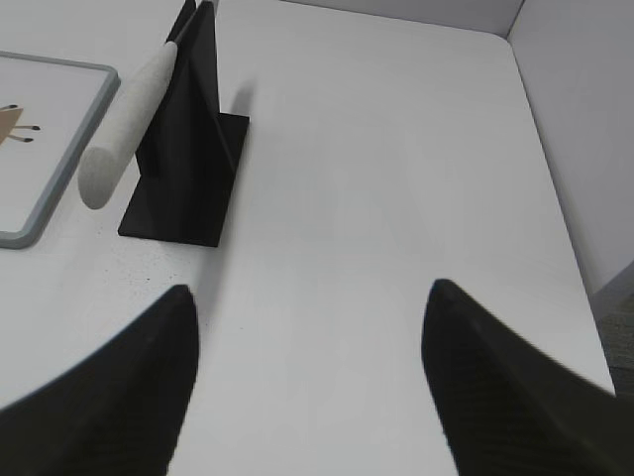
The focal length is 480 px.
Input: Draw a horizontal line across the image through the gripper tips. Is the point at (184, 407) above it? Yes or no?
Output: No.
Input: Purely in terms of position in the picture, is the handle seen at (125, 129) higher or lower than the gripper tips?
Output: The handle seen at (125, 129) is higher in the picture.
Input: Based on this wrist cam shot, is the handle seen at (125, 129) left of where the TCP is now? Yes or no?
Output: Yes.
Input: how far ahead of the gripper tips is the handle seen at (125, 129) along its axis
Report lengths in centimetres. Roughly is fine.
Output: To be level with the handle seen at (125, 129), the gripper must still advance 16 centimetres.
